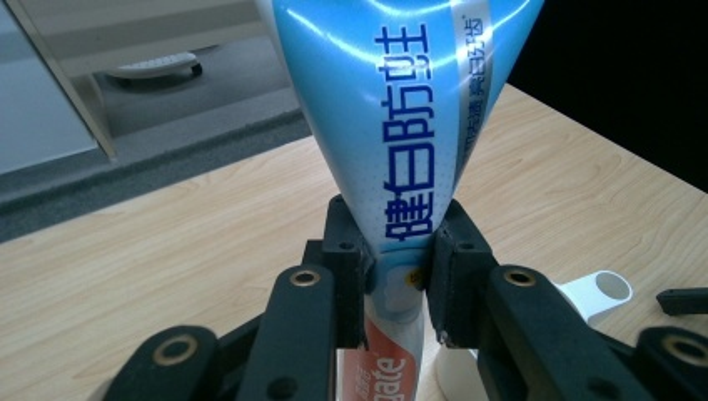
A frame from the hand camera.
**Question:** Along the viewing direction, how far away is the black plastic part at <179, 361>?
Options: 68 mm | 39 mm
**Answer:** 68 mm

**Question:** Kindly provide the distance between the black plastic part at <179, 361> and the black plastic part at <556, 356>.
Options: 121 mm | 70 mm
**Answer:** 70 mm

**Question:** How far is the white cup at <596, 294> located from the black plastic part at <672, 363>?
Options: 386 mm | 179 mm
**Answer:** 179 mm

